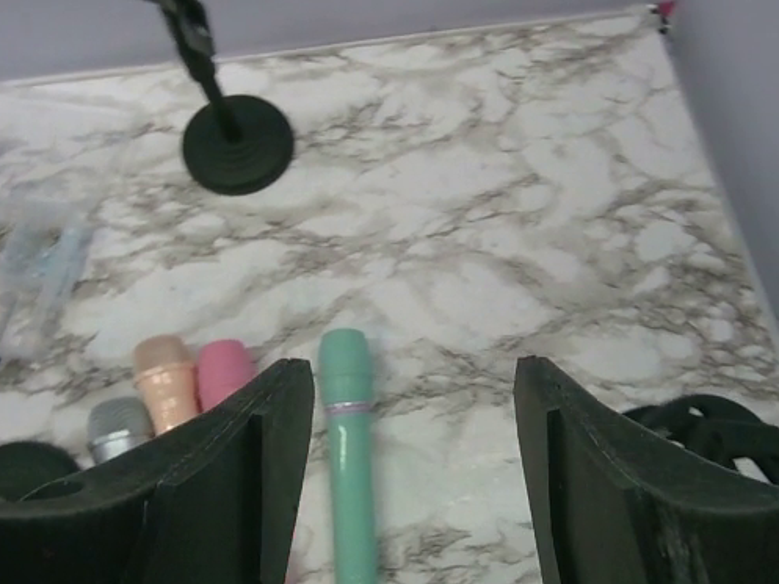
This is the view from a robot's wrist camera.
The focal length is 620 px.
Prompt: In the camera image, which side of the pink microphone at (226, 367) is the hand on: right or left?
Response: right

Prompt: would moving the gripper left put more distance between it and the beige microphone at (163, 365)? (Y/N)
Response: N

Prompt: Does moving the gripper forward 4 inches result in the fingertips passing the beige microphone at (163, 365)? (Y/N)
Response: N

